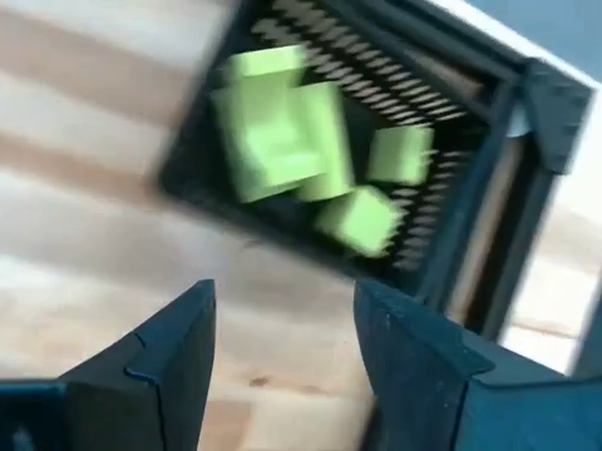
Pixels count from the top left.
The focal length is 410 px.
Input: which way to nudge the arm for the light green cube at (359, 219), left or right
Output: The light green cube at (359, 219)? right.
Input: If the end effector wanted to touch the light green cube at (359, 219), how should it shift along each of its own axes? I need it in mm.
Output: Shift 50 mm to the right, 20 mm down and 118 mm forward.
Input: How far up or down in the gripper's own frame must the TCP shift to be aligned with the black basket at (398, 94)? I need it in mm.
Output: The up/down move of the end effector in its own frame that lines it up with the black basket at (398, 94) is 45 mm up.
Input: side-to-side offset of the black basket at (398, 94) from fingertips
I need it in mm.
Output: About 70 mm to the right.
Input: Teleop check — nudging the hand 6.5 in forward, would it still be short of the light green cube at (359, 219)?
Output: No.
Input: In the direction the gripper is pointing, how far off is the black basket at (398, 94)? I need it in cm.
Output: I'd say 13.8 cm.
